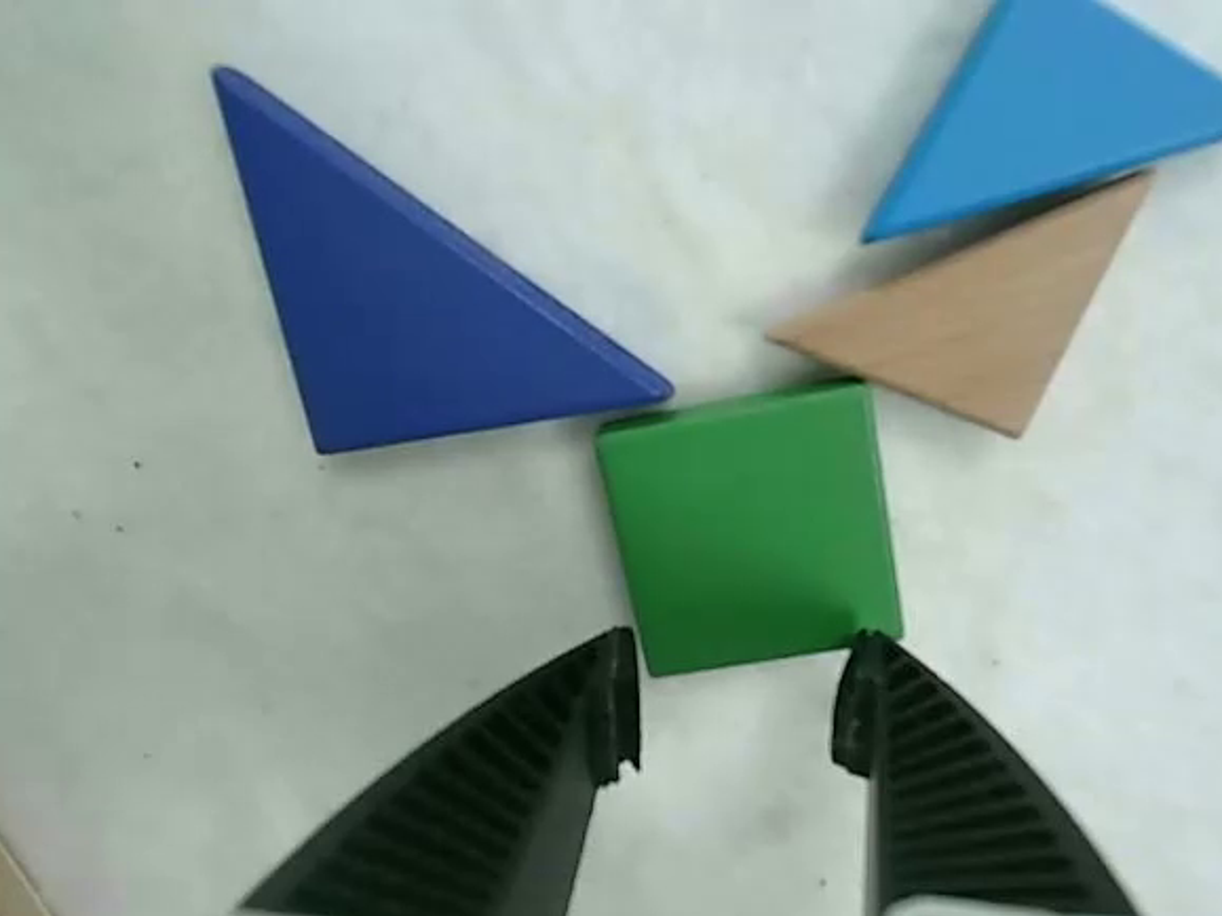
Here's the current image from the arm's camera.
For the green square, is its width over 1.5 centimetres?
Yes

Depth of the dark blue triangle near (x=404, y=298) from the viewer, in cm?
Around 11.7 centimetres

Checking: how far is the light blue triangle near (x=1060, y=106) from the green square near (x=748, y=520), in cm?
Around 5.9 centimetres

